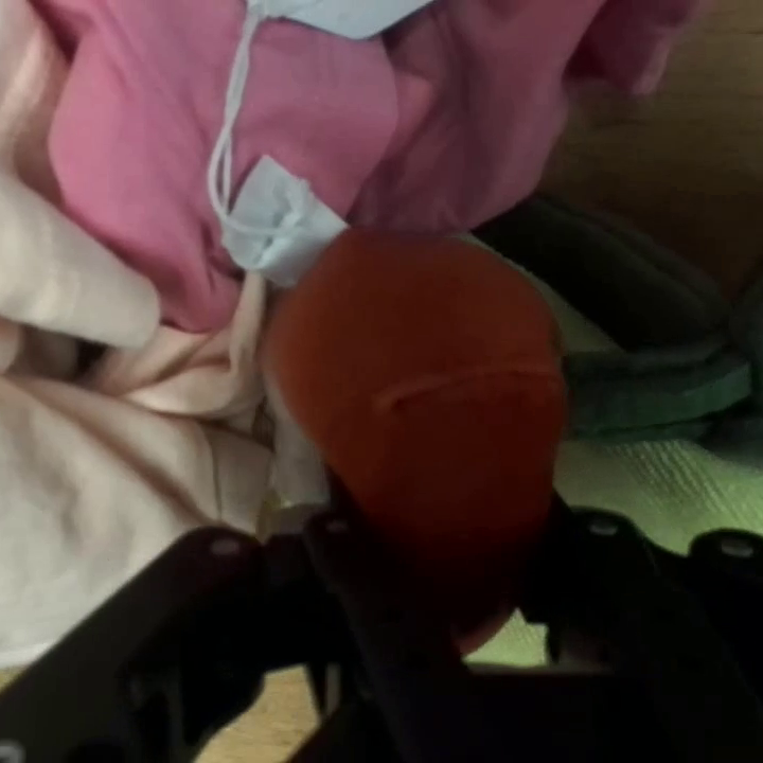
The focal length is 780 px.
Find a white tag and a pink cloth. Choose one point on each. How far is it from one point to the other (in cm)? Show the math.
White tag: at (278, 205), depth ~ 14.4 cm
Pink cloth: at (447, 77), depth ~ 15.9 cm
Offset across the image ~ 4.5 cm
Depth offset = 15.9 - 14.4 = 1.5 cm
Straight-line distance = sqrt(offset across the image**2 + depth offset**2) = sqrt(4.5**2 + 1.5**2) = 4.7 cm
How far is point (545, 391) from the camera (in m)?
0.118
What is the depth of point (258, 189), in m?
0.141
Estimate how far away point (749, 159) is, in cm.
19.4
